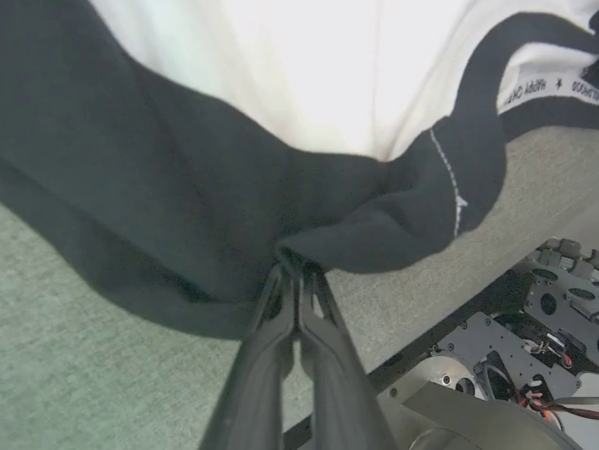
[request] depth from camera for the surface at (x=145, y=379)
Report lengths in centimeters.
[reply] 11.2 cm.
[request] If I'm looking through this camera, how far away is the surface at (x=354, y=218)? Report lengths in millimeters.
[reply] 115 mm.
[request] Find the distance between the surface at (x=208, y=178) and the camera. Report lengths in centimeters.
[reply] 10.4 cm.
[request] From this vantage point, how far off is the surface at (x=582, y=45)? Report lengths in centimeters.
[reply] 14.6 cm.
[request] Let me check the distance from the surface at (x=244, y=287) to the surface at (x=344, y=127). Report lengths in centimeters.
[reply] 6.2 cm.
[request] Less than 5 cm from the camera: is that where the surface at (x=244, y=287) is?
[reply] Nope.
